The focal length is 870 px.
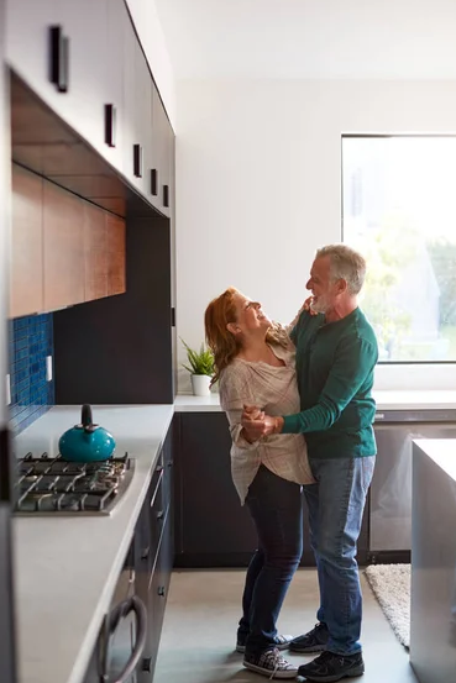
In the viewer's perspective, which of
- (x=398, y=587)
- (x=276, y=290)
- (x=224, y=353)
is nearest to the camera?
(x=224, y=353)

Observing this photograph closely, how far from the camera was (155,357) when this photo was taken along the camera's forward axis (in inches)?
172

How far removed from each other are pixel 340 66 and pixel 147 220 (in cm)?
134

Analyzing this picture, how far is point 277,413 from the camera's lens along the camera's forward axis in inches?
121

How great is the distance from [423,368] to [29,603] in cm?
374

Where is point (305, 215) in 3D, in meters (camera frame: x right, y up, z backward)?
(0.45, 0.72, -4.97)

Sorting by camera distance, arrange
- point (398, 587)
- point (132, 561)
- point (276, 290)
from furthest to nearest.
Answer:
point (276, 290) → point (398, 587) → point (132, 561)

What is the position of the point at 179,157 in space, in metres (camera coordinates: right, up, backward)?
(-0.27, 1.05, -4.92)

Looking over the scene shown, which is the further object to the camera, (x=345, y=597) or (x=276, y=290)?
(x=276, y=290)

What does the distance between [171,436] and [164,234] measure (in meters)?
1.02

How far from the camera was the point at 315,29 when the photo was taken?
3.86 metres

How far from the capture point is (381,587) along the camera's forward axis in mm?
4145

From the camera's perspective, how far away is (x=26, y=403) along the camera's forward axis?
3511 mm

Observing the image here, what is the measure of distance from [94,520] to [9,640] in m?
1.18

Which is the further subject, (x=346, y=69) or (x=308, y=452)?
(x=346, y=69)

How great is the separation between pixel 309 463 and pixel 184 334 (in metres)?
1.97

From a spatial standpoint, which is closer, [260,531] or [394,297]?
[260,531]

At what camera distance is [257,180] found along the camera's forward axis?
496 centimetres

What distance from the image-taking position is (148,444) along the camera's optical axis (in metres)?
3.28

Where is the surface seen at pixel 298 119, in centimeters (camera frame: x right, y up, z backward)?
(40, 127, -493)

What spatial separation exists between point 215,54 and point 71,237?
211 cm

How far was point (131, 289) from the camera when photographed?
14.3ft

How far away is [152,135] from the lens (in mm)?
3468
